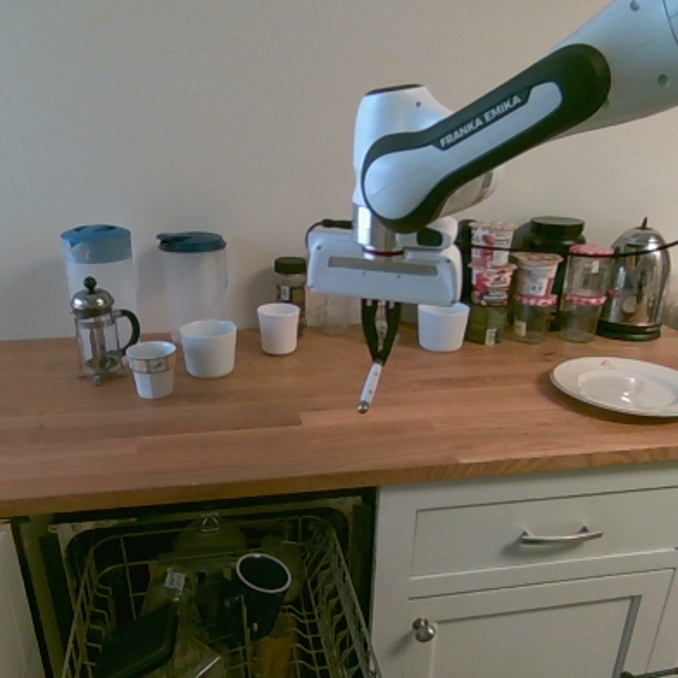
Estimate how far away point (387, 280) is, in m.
0.881
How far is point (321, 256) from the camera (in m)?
0.892
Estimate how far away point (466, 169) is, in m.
0.642
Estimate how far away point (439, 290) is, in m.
0.866
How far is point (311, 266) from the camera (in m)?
0.904
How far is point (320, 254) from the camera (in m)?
0.892
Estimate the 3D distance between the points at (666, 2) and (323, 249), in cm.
44.7
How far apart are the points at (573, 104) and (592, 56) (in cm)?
3.7
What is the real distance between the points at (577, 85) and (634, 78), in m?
0.045
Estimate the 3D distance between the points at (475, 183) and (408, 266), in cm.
15.9
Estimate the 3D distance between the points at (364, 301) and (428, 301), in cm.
8.5
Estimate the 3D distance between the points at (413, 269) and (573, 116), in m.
0.307
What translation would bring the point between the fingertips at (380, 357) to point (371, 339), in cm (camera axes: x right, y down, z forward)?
-1.5, -2.4, -2.3
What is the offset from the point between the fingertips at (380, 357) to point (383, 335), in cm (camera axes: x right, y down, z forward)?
0.1, -2.8, -3.2
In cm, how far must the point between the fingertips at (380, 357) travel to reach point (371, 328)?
5.1
